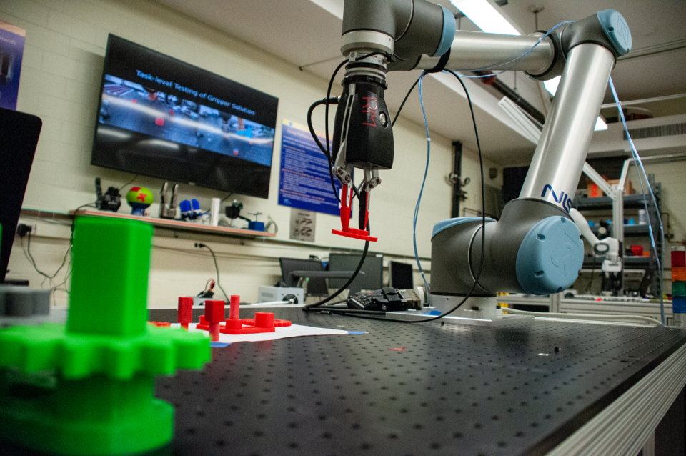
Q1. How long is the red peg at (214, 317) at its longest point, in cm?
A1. 6.1

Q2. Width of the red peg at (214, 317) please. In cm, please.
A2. 2.8

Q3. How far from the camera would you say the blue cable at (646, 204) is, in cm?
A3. 173.2

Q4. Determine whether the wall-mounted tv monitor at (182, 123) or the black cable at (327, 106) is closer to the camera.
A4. black cable

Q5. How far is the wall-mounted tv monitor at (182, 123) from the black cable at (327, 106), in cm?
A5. 222.8

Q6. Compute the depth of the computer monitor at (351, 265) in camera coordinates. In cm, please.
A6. 387.4

